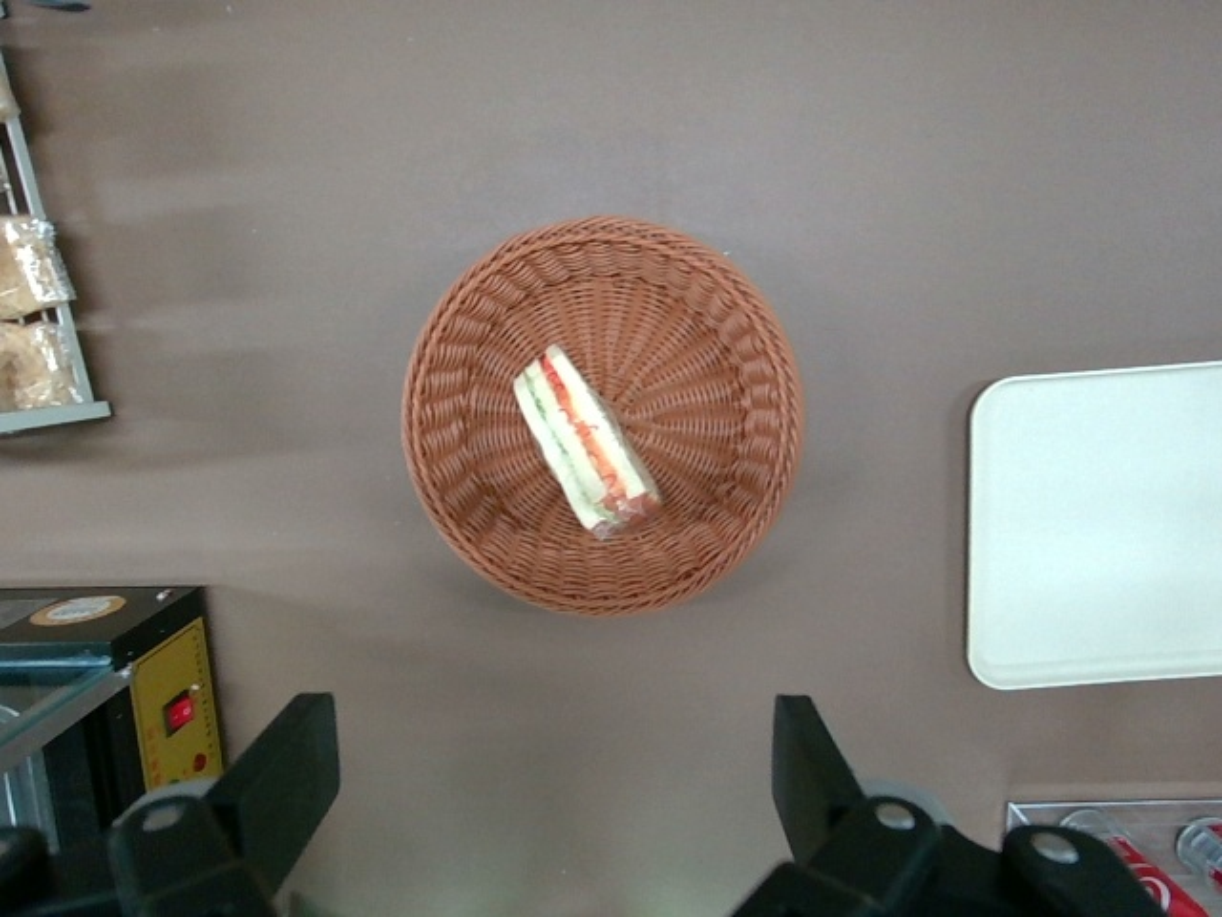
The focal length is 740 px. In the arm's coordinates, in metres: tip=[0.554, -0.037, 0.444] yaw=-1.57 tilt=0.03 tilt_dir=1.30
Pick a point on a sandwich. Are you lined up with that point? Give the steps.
Sandwich: pixel (608, 488)
Where the gripper would land: (608, 469)
Error right in the image ~ 0.000 m
Error up in the image ~ -0.012 m
Image right, in the arm's axes = (cos(yaw), sin(yaw)) = (cos(-1.57), sin(-1.57)) = (0.001, -1.000)
Image up, in the arm's axes = (-sin(yaw), cos(yaw)) = (1.000, 0.001)
Move = error right * image right + error up * image up = 0.000 * (0.001, -1.000) + (-0.012) * (1.000, 0.001) = (-0.012, 0.000) m
Target = tip + move = (0.554, -0.037) + (-0.012, 0.000) = (0.542, -0.037) m
Length of the move = sqrt((-0.012)**2 + 0.000**2) = 0.012 m
Lined up (within 0.02 m)? 0.012 < 0.02, so yes
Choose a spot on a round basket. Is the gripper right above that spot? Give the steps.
Round basket: pixel (669, 333)
Where the gripper would land: (608, 469)
Error right in the image ~ 0.045 m
Error up in the image ~ 0.089 m
Image right, in the arm's axes = (cos(yaw), sin(yaw)) = (cos(-1.57), sin(-1.57)) = (0.001, -1.000)
Image up, in the arm's axes = (-sin(yaw), cos(yaw)) = (1.000, 0.001)
Move = error right * image right + error up * image up = 0.045 * (0.001, -1.000) + 0.089 * (1.000, 0.001) = (0.089, -0.045) m
Target = tip + move = (0.554, -0.037) + (0.089, -0.045) = (0.643, -0.082) m
Length of the move = sqrt(0.089**2 + (-0.045)**2) = 0.100 m
Lined up (within 0.02 m)? 0.100 >= 0.02, so no
